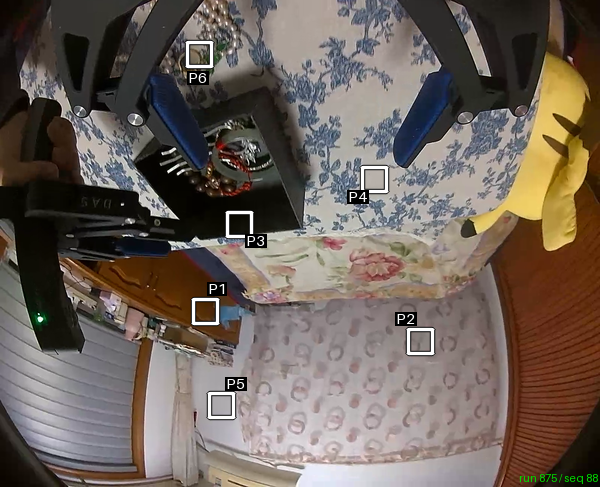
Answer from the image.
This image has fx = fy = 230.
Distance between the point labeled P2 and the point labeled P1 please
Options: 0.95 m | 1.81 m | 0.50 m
1.81 m
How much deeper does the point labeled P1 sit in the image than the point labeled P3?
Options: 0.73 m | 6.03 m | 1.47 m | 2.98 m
1.47 m
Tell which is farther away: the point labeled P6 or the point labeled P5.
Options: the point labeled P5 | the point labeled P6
the point labeled P5
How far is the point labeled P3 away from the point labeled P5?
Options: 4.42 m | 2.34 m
2.34 m
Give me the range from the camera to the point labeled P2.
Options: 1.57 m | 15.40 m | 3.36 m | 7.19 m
1.57 m
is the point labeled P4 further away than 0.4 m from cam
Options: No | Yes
No
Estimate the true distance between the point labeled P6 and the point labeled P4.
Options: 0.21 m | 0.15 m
0.21 m
